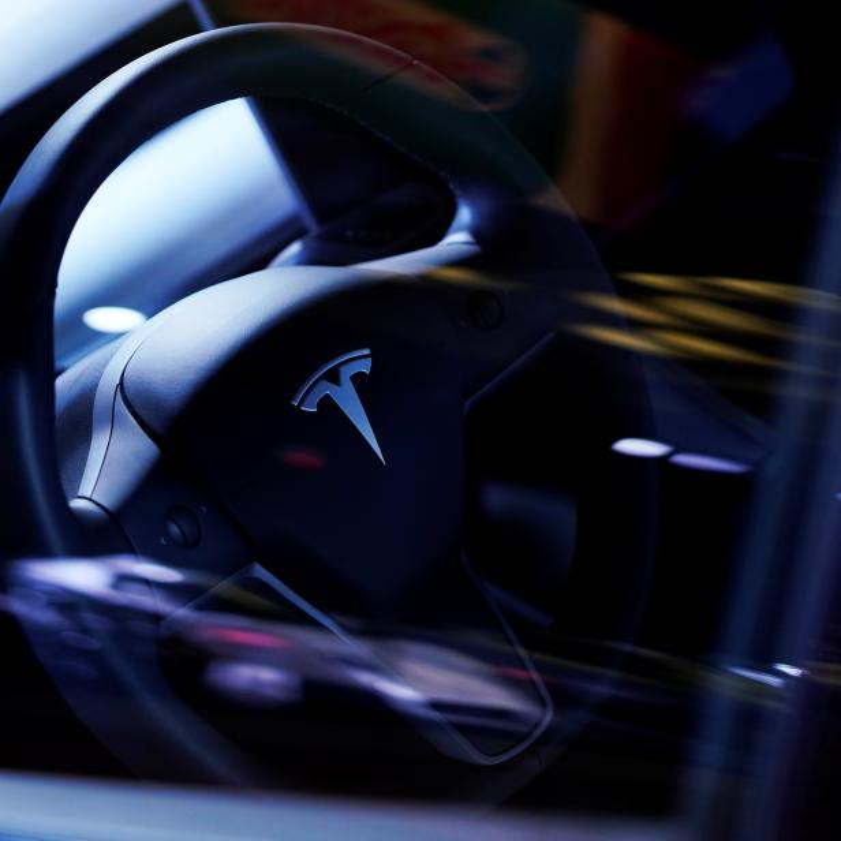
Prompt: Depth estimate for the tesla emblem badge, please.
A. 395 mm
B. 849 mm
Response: B

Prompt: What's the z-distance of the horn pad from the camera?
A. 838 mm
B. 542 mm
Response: A

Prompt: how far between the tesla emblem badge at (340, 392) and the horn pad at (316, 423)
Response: 20 mm.

